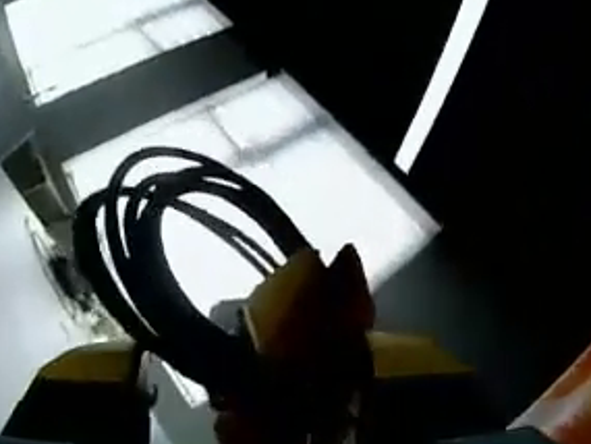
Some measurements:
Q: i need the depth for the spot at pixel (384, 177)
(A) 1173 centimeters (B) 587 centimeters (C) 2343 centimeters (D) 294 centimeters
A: (D)
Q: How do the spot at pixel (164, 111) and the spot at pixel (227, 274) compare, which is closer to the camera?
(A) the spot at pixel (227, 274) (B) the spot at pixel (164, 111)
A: (A)
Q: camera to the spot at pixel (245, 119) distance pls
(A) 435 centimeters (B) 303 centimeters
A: (B)
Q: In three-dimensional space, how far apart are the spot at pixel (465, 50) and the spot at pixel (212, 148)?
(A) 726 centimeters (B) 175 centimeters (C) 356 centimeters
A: (B)
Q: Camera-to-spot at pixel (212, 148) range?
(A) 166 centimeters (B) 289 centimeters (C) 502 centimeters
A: (B)
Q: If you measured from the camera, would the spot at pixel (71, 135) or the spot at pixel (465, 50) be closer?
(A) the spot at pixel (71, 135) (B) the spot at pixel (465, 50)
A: (B)
